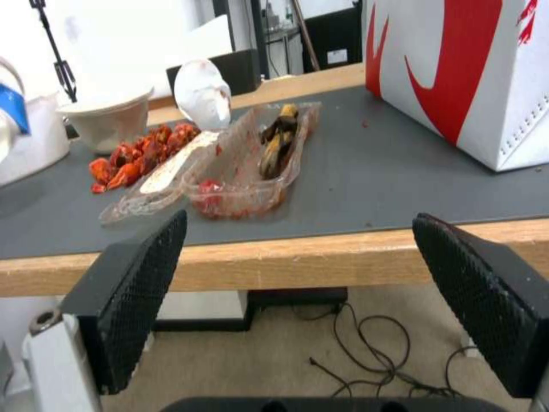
The straight-line distance between the tray at 241,165 and the bag at 458,74 is 0.209 m.
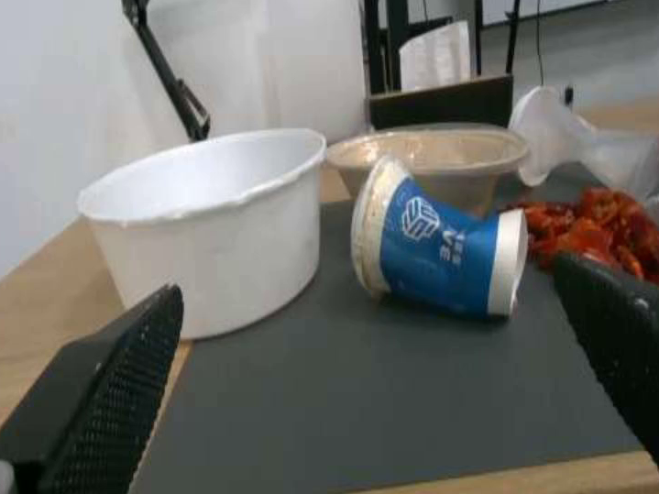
The straight-line distance between the large white bowl at 208,211 and the tipped blue-and-white paper cup at 437,242 is 0.163 m.
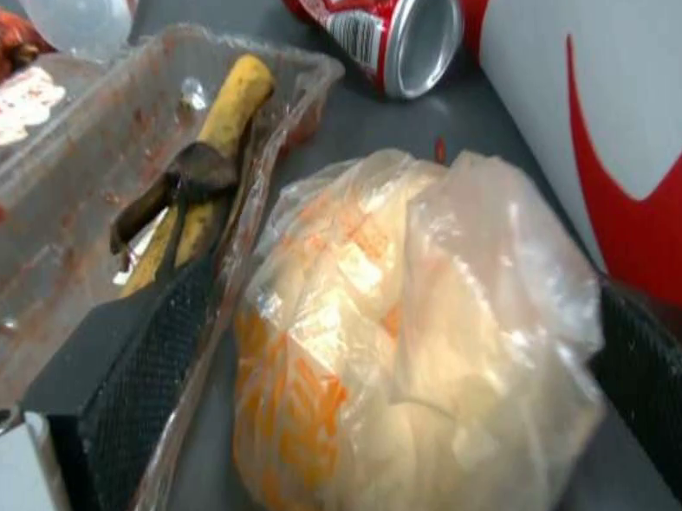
The straight-line distance between pixel 11,430 and pixel 254,155 is 0.108 m.
